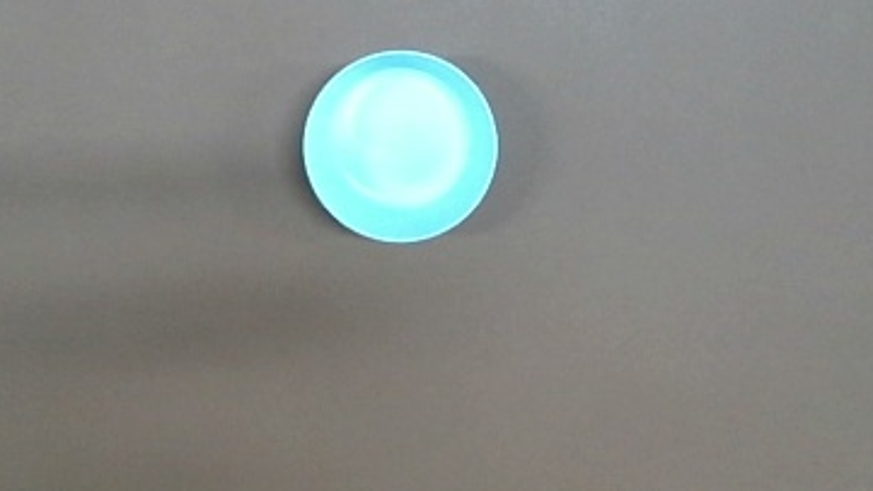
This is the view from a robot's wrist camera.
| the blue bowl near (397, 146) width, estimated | 12 cm. |
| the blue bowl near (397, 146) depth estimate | 60 cm. |
